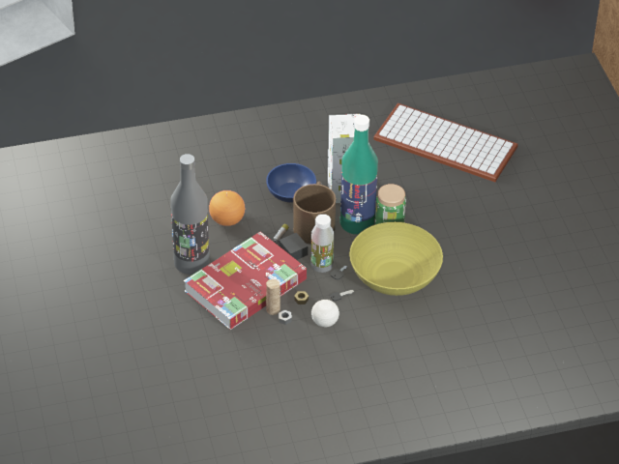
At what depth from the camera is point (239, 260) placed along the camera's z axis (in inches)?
158.85

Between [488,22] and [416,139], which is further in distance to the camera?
[488,22]

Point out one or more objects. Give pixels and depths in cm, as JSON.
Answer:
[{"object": "bottle", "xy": [359, 181], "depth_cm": 402.4}, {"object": "keyboard", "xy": [446, 142], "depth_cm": 432.4}]

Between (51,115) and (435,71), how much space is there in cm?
114.7

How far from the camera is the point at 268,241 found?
4076mm

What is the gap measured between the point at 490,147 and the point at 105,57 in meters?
1.777

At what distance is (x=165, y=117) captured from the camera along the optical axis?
5545 millimetres

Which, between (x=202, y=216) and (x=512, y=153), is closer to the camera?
(x=202, y=216)

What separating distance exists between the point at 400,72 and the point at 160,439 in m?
2.225

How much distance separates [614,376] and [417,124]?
0.825 meters

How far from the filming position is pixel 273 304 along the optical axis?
3.948m

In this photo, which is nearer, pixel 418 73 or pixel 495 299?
pixel 495 299

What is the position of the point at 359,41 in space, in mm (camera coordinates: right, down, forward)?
(151, -581, 5798)

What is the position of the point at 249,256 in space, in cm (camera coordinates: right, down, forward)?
(-12.8, 5.2, 404.3)

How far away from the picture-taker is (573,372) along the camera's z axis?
12.701ft

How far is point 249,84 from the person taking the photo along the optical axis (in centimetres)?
565.1

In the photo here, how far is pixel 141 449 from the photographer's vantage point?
12.202ft

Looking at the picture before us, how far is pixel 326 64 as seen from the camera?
5.720 metres
